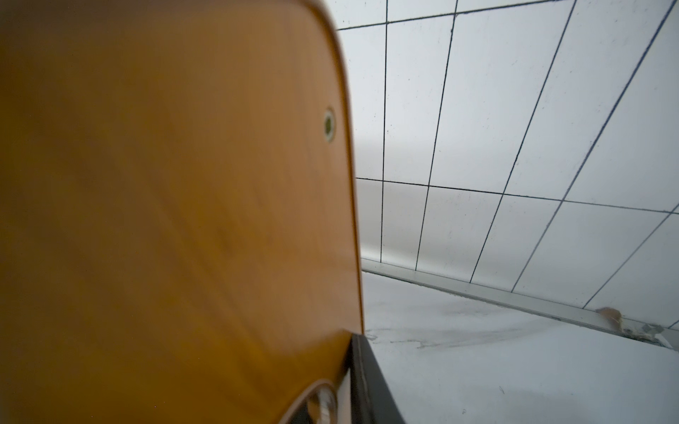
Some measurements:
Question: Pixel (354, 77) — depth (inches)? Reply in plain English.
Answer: The camera sees pixel (354, 77) at a depth of 10.1 in.

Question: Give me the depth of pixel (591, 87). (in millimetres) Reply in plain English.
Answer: Pixel (591, 87) sits 192 mm from the camera.

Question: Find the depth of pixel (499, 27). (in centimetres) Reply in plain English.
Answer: In this image, the depth of pixel (499, 27) is roughly 19.2 cm.

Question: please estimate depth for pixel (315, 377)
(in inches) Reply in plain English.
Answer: Looking through the camera, pixel (315, 377) is about 3.0 in away.

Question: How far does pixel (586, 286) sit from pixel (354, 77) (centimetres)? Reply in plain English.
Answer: Between pixel (354, 77) and pixel (586, 286), the distance is 36.5 cm.

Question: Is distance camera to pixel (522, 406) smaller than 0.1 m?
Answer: No.

